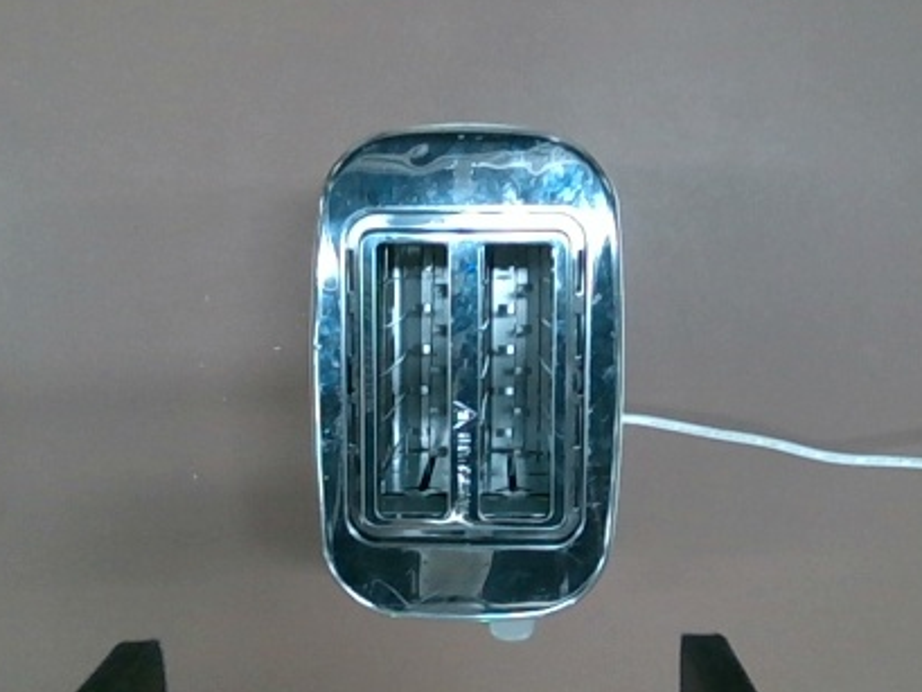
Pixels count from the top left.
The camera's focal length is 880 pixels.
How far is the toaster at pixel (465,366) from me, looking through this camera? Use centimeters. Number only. 43.6
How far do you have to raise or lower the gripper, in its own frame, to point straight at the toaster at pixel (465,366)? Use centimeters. up by 1.2
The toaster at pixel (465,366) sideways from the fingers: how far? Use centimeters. right by 0.6
